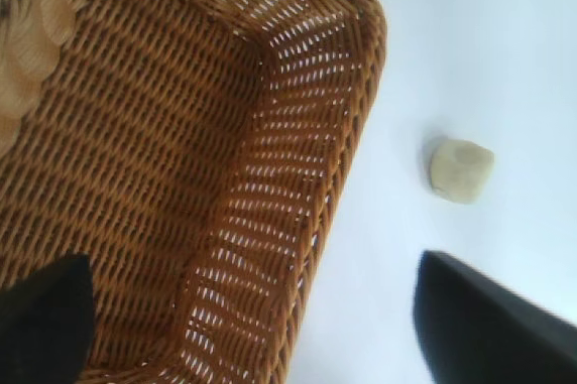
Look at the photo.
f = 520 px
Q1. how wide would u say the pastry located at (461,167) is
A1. About 5.1cm, judging by the image.

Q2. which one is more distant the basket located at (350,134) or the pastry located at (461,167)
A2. The pastry sits farther back.

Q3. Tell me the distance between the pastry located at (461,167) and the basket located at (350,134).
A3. Estimated: 23.0cm.

